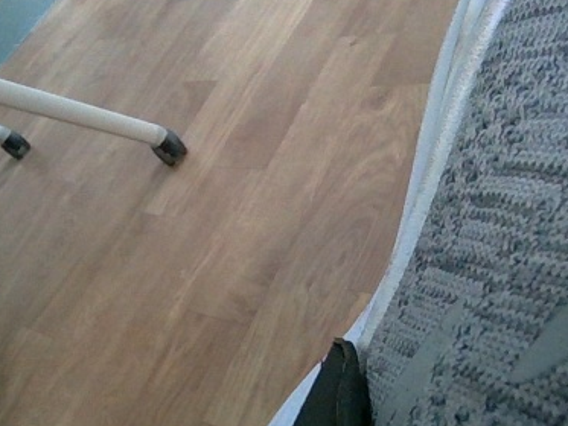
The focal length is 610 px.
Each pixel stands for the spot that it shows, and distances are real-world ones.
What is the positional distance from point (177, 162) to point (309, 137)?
0.248 metres

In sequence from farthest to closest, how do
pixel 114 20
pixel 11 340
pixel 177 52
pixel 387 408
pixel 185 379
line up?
pixel 114 20 → pixel 177 52 → pixel 11 340 → pixel 185 379 → pixel 387 408

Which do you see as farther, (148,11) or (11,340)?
(148,11)

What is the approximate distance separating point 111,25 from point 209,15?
0.344 m

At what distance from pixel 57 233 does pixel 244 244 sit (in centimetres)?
42.2

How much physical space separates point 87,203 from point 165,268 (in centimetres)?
28.8

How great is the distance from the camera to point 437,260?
0.263 feet

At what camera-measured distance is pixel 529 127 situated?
76 millimetres

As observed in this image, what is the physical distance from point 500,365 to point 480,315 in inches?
0.56

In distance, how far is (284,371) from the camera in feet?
2.123

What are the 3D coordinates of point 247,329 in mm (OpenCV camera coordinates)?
(-42, 136, 711)

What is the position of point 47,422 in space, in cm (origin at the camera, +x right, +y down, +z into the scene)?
(-30.6, 27.2, 78.9)

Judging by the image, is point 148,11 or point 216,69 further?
point 148,11

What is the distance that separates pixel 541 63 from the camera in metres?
0.080

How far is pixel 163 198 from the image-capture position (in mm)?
954

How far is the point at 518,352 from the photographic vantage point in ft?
0.256

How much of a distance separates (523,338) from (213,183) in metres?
0.846

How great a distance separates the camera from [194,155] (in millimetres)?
970

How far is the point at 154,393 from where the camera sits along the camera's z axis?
2.377ft

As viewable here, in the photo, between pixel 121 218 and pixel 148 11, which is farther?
pixel 148 11

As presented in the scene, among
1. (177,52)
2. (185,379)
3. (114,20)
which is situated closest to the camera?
(185,379)

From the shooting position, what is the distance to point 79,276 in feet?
3.111

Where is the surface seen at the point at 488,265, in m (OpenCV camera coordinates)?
(0.024, 0.006, 0.072)
